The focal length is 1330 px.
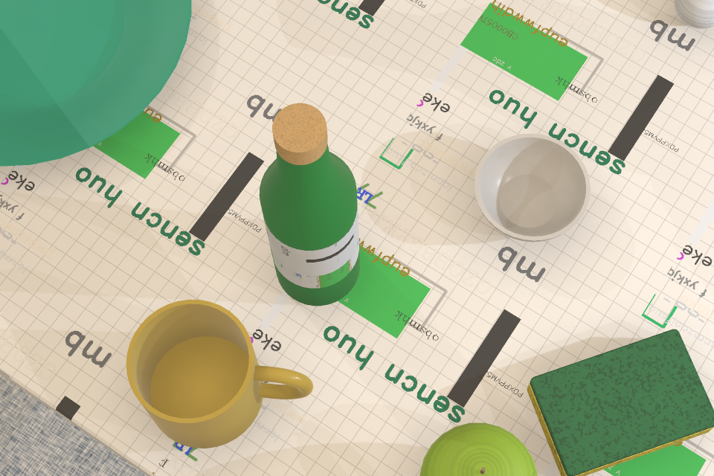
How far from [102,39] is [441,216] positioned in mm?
292

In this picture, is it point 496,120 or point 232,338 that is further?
point 496,120

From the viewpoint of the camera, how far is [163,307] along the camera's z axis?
853 millimetres

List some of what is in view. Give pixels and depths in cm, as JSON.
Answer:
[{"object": "bottle", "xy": [310, 210], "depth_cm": 78.7}, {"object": "mug", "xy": [203, 374], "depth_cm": 91.5}]

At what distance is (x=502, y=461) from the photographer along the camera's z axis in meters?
0.826

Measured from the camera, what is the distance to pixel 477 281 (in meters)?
0.939

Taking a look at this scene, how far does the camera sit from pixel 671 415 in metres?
0.878

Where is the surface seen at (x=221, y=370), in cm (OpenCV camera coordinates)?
(-9.4, 9.1, 91.6)

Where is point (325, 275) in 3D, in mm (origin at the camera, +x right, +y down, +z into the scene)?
(-21, 25, 875)

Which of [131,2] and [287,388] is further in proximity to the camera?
[131,2]

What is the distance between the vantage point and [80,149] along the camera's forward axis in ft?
3.132

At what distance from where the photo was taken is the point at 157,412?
0.830 meters

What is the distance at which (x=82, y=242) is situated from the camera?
0.954 metres

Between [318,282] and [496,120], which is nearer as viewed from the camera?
[318,282]

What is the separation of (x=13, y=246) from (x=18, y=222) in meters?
0.019

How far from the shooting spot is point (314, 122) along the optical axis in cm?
73.0

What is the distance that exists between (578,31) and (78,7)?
0.382 m

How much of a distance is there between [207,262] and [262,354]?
7.9 centimetres
